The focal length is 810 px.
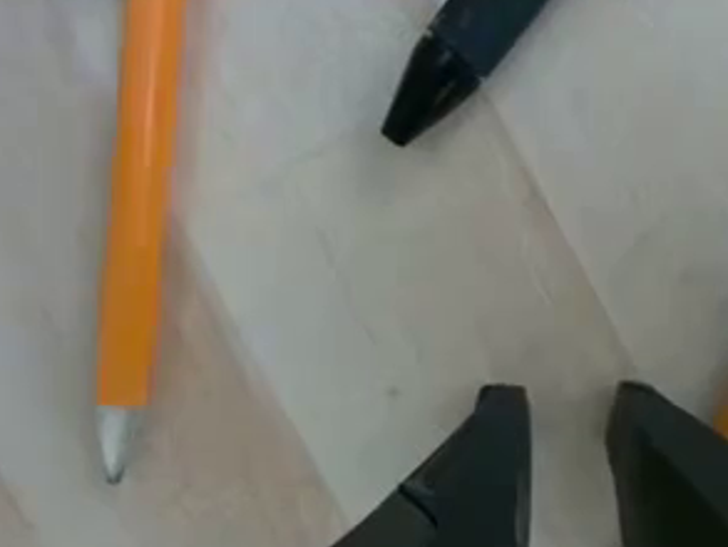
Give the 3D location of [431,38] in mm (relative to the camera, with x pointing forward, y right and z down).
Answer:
(97, 8, -28)

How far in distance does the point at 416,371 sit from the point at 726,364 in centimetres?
4.0

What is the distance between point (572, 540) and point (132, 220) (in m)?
0.071

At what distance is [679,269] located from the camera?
0.317 feet

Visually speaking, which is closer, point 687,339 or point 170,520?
point 687,339

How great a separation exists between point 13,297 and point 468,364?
0.063m

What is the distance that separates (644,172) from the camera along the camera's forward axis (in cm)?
9.7

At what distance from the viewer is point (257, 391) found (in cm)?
11.3

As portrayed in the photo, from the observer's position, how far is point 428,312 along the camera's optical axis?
0.106 meters

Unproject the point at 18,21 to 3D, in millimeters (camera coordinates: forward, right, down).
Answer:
(116, -44, -33)

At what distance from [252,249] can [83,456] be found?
39 millimetres

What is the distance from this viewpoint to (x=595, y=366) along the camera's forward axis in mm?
101

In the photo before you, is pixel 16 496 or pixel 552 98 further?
pixel 16 496

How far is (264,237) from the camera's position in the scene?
11.0cm

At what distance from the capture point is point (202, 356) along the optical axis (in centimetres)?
11.4

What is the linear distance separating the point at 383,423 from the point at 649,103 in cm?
5.4

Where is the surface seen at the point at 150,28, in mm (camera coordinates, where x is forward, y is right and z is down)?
(109, -26, -31)

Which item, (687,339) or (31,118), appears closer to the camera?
(687,339)

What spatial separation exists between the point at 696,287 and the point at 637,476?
0.084 ft

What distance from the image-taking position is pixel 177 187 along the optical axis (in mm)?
113

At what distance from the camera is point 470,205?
103 mm
